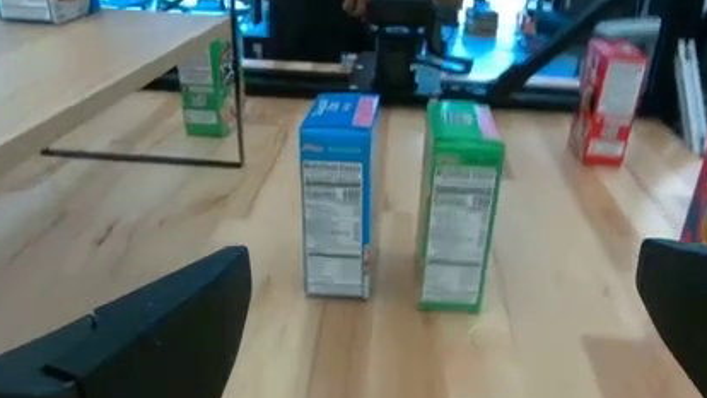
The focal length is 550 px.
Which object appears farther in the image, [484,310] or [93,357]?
[484,310]

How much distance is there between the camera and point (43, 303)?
39.4 centimetres

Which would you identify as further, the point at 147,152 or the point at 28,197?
the point at 147,152

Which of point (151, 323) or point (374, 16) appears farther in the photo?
point (374, 16)

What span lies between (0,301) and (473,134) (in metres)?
0.339

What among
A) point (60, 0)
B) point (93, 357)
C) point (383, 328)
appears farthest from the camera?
point (60, 0)

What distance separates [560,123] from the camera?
0.729 metres

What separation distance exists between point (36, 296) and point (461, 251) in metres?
0.295

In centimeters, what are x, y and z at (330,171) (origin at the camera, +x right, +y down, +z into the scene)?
(-1.4, -1.7, 34.7)

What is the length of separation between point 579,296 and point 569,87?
49.0 cm

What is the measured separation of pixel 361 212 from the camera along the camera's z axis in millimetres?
359

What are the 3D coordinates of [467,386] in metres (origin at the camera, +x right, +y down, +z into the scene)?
(0.068, 0.112, 0.330)

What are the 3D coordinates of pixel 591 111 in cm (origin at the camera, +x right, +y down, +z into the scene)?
(26.3, -9.6, 58.8)

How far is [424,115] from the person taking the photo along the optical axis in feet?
2.426

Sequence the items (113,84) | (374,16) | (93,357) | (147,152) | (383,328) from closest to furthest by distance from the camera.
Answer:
(93,357) < (113,84) < (383,328) < (147,152) < (374,16)

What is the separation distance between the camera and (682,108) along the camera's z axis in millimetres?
698

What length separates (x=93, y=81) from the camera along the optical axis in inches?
12.31

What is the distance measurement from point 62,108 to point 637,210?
0.485 meters

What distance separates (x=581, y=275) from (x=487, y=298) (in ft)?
0.279

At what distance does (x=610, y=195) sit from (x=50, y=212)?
528 millimetres

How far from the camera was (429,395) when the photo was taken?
327 mm

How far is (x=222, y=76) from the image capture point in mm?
613

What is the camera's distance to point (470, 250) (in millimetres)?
357
